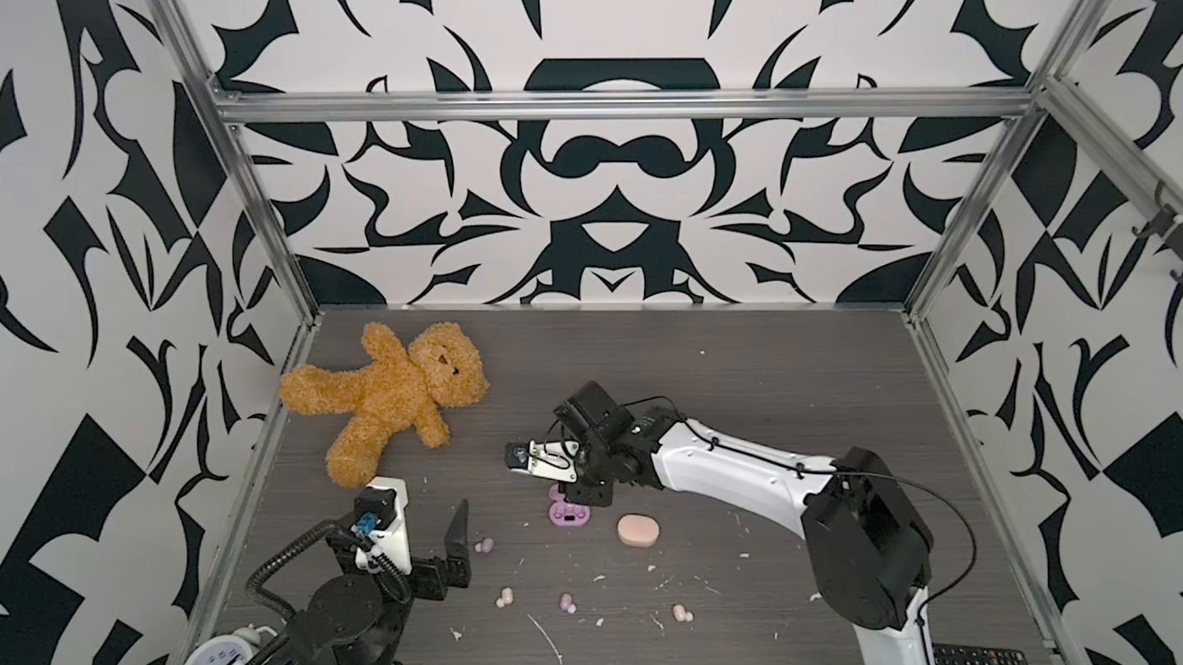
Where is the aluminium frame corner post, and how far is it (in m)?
(961, 233), 1.128 m
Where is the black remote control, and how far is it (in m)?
(969, 663), 0.821 m
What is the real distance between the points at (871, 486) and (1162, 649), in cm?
54.5
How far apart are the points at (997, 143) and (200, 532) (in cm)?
136.2
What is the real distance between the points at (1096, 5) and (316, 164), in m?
1.128
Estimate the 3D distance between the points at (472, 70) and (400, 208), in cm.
29.2
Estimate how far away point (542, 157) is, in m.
1.047
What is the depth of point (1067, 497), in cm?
90.2
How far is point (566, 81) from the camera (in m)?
0.953
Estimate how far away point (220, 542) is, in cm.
98.5
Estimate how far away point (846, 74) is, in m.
0.943
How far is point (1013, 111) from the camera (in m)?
0.973
